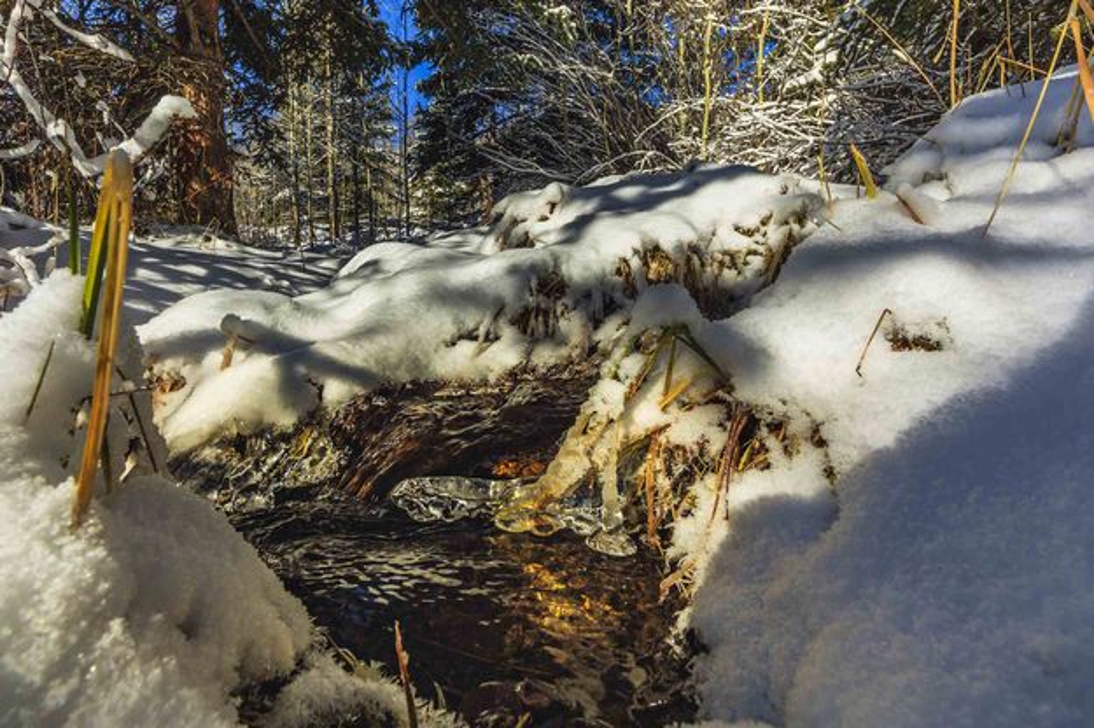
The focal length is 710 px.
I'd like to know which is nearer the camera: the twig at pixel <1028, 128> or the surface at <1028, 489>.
the surface at <1028, 489>
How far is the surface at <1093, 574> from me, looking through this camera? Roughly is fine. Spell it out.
fifty-five centimetres
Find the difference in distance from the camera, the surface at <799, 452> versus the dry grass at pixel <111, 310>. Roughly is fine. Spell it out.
thirty-two centimetres
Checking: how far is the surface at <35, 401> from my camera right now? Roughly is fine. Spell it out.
fifty-three centimetres
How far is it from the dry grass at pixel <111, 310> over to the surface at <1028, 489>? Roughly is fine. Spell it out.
seventy-five centimetres
